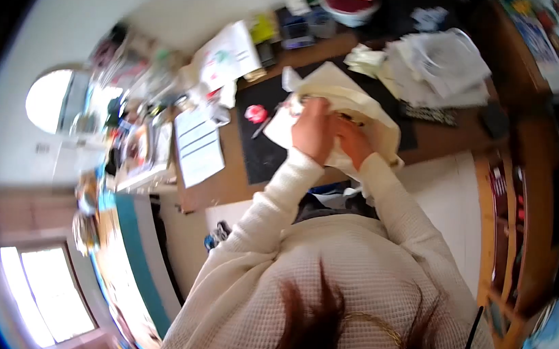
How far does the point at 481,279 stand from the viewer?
74.8 centimetres

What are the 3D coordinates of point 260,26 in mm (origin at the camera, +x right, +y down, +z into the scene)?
(-80, -483, 564)

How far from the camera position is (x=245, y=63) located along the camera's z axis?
580 millimetres

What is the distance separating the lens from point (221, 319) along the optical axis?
18.2 cm

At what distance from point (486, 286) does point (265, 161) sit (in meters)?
1.580

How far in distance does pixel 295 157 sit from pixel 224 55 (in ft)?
1.616

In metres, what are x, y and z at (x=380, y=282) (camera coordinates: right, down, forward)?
(0.112, 0.126, 0.196)

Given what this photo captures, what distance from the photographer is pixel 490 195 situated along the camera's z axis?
28.95 inches

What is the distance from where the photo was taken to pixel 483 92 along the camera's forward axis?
0.342 m

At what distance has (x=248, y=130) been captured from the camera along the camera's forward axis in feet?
2.090

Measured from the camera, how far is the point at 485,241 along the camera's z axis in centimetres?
78.9

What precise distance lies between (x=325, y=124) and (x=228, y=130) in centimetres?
44.2

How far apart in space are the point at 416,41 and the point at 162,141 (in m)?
0.968

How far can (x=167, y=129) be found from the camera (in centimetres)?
77.5

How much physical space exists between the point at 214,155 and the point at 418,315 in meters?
0.687

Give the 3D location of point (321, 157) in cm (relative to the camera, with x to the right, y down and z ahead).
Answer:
(6.4, -2.6, 31.7)

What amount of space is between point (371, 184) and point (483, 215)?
1177mm

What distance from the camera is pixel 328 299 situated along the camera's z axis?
18.3 centimetres
